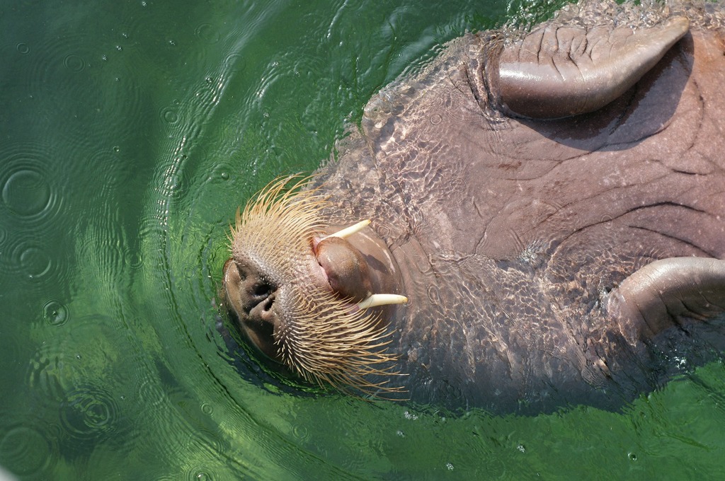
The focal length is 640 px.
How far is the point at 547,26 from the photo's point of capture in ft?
17.3

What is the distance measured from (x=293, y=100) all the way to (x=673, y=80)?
316cm

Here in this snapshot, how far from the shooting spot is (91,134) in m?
5.78

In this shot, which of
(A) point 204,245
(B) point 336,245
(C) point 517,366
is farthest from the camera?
(A) point 204,245

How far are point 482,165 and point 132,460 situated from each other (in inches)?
146

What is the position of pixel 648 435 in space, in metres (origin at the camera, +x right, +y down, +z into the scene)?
(2.47, 1.68, 5.55)

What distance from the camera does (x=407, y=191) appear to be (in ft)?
16.1

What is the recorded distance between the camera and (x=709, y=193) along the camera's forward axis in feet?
14.5

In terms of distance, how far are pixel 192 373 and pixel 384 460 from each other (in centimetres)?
179

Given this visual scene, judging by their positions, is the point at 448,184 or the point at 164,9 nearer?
the point at 448,184

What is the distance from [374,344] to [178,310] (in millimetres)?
2016

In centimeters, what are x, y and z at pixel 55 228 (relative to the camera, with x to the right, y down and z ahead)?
(-265, -10, 557)

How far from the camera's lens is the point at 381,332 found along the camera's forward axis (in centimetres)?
443

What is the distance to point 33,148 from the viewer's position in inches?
221

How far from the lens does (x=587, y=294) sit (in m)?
4.62

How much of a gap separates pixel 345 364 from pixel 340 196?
1434 millimetres

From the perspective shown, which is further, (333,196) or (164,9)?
(164,9)

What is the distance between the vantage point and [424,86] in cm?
524

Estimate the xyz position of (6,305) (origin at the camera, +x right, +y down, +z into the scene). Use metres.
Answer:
(-2.99, 0.55, 5.42)

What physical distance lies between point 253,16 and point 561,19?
2.81 metres

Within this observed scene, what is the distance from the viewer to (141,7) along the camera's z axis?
5.95 m

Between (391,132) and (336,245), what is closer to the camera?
(336,245)

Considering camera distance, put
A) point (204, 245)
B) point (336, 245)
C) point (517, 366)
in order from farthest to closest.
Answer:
point (204, 245) > point (517, 366) > point (336, 245)
